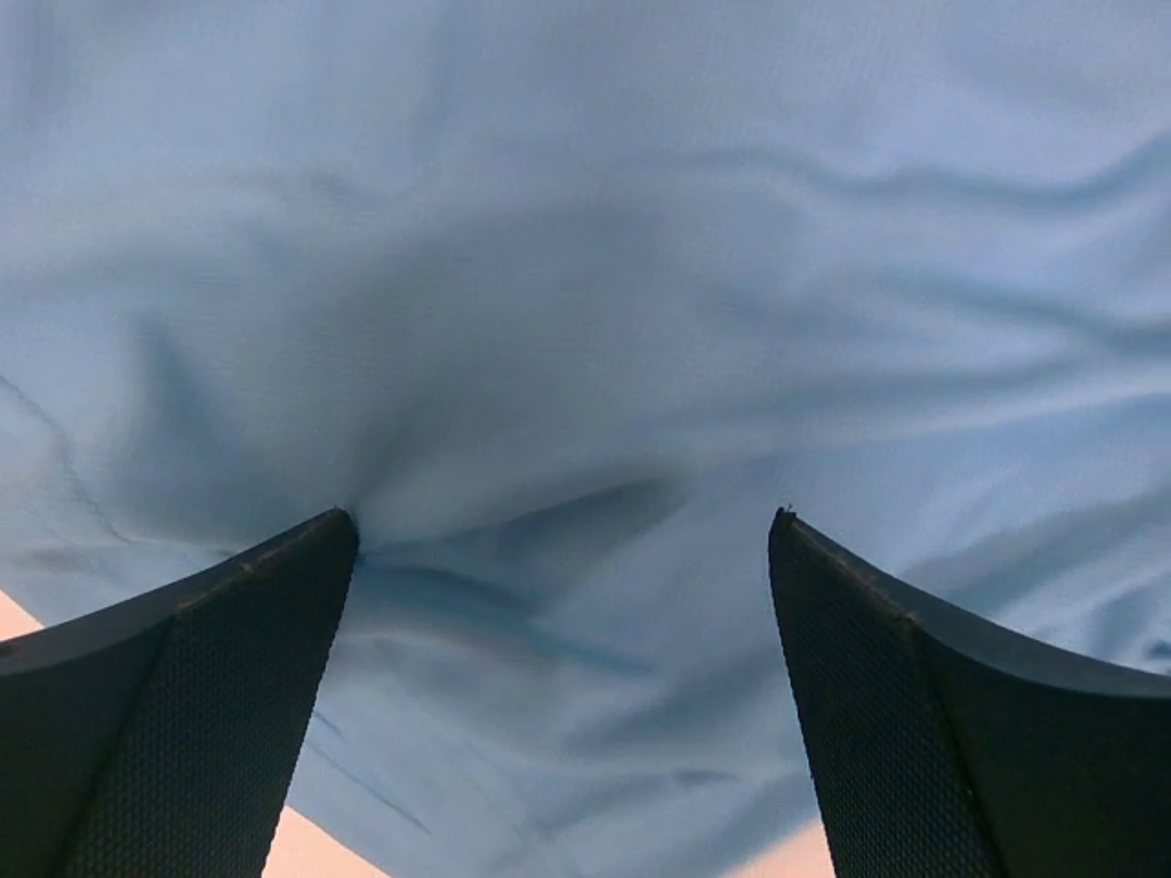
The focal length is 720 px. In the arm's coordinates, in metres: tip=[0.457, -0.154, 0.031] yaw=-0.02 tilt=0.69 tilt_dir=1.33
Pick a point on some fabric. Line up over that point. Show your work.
Fabric: pixel (558, 288)
Going straight down, the gripper lands at: (548, 508)
Offset right in the picture: about 0.002 m
Offset up in the picture: about 0.048 m
Picture right, in the arm's axes = (cos(yaw), sin(yaw)) = (cos(-0.02), sin(-0.02)) = (1.000, -0.020)
Picture up, in the arm's axes = (-sin(yaw), cos(yaw)) = (0.020, 1.000)
Move = offset right * picture right + offset up * picture up = 0.002 * (1.000, -0.020) + 0.048 * (0.020, 1.000) = (0.003, 0.048) m
Target = tip + move = (0.457, -0.154) + (0.003, 0.048) = (0.460, -0.106) m
Distance to move = sqrt(0.003^2 + 0.048^2) = 0.048 m
Lined up to begin with (within 0.02 m)? 0.048 >= 0.02, so no
